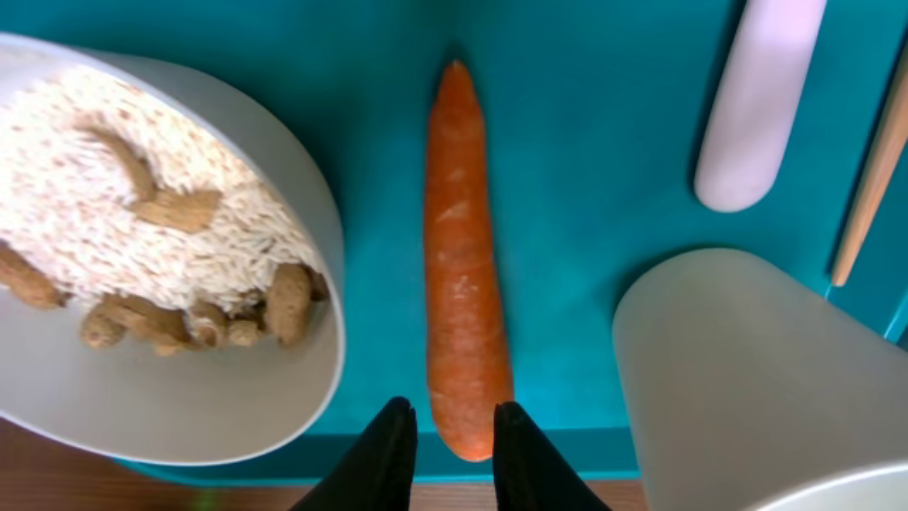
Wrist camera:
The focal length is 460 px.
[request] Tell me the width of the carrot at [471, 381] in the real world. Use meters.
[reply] approx. 0.02 m
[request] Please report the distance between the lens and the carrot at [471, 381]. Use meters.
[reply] approx. 0.15 m
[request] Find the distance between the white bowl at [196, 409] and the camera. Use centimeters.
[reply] approx. 15 cm
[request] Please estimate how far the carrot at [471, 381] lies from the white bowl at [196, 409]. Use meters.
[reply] approx. 0.09 m
